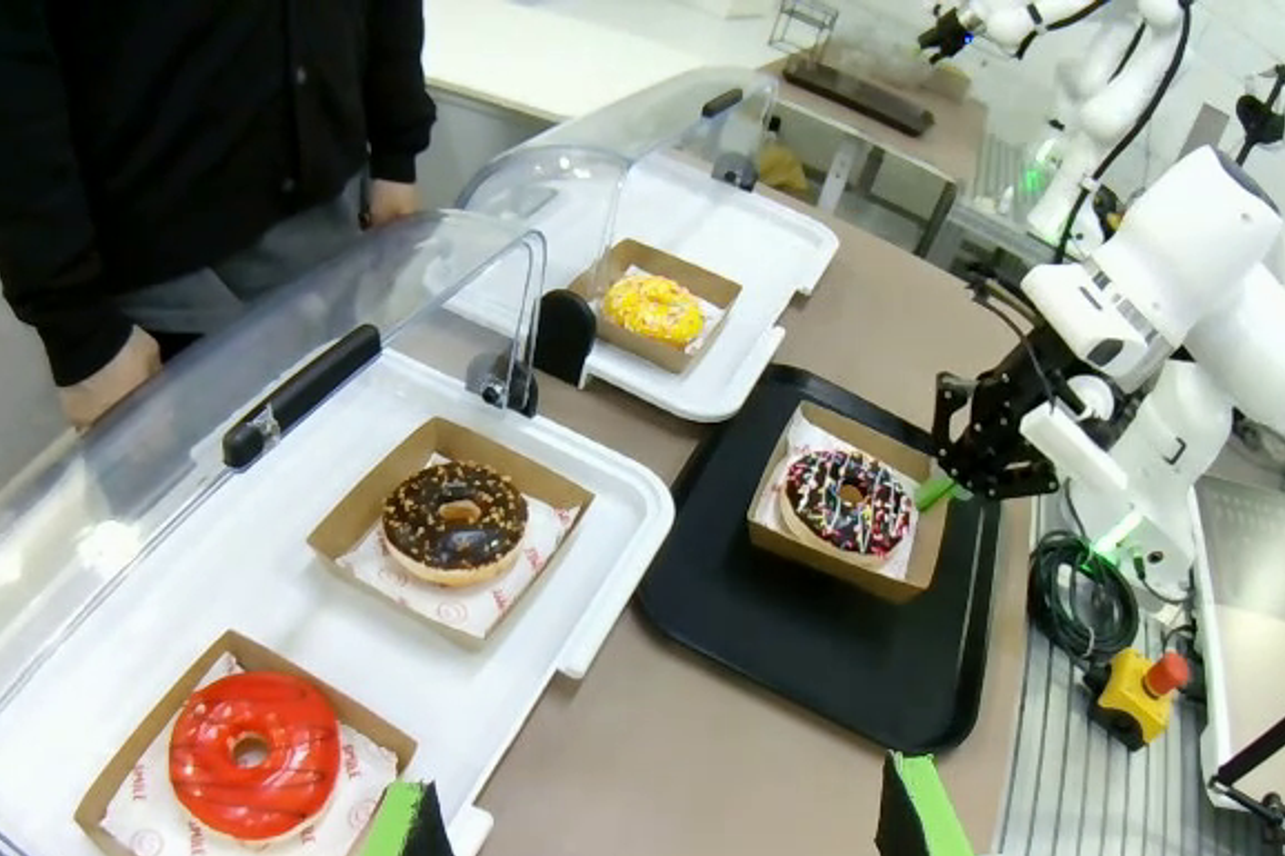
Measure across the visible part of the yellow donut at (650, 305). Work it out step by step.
Physical size ~ 8.8 cm
Edge pixels: (608, 293), (701, 321)
Apparent size = sqrt((701 - 608)**2 + (321 - 293)**2) = 97 px
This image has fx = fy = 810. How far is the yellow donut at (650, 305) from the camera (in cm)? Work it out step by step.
Depth = focal length * physical size / apparent size = 810 * 8.8 / 97 = 73.5 cm
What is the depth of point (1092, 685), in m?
0.759
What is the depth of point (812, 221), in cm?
91.5
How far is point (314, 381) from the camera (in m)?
0.300
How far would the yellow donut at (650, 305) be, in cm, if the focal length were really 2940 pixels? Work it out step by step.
Depth = focal length * physical size / apparent size = 2940 * 8.8 / 97 = 266.7 cm
